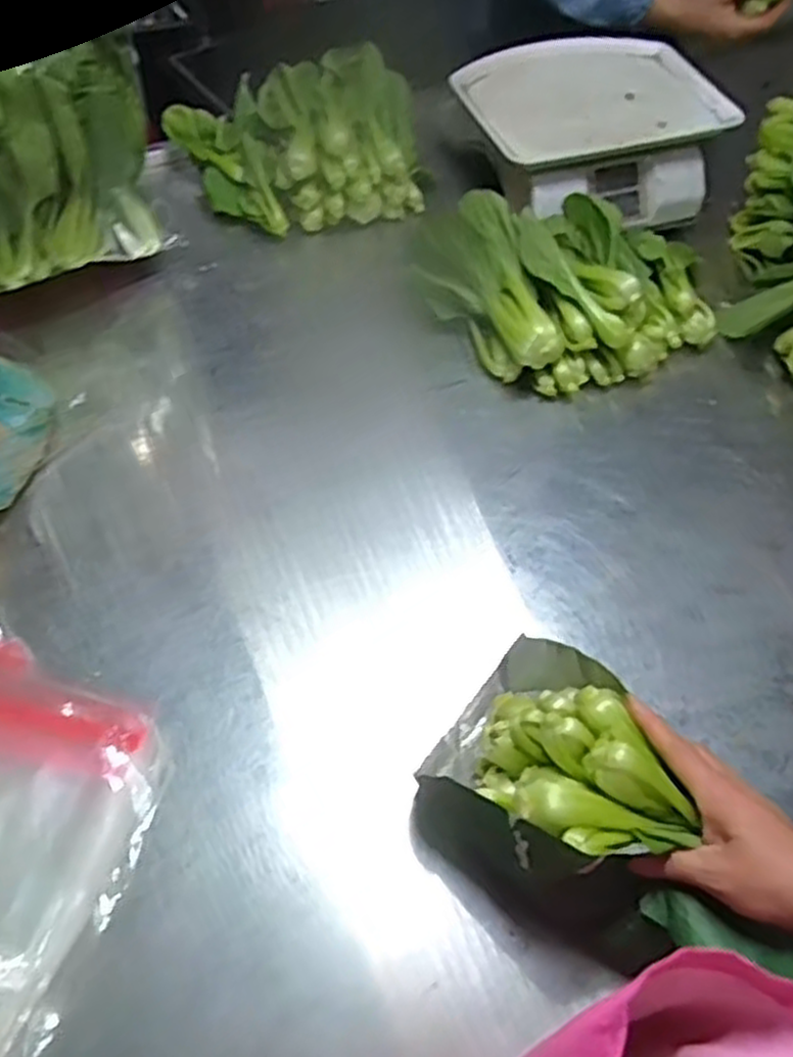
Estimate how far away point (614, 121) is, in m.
0.897
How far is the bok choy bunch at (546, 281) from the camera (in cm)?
84.5
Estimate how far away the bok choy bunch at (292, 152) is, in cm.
94.8
